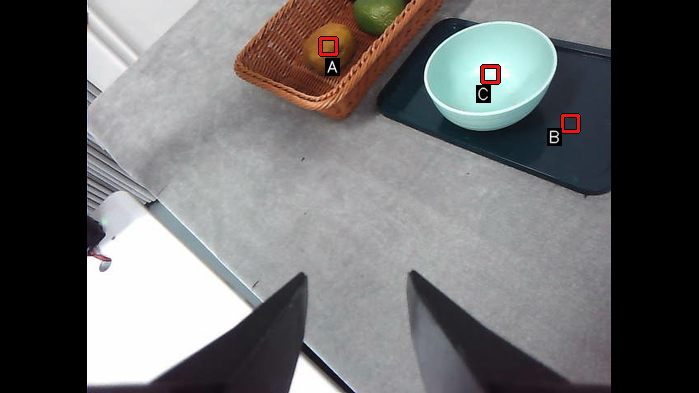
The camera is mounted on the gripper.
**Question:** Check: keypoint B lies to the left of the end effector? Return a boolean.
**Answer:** False

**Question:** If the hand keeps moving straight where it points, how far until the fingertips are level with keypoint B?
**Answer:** 25.7 cm.

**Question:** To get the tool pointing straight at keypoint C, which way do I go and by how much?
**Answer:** 14.7 cm right, 4.9 cm up.

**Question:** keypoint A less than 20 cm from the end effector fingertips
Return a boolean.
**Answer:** False

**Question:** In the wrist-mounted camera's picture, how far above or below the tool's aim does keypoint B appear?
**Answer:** 0.7 cm up.

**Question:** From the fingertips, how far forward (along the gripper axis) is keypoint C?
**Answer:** 32.3 cm.

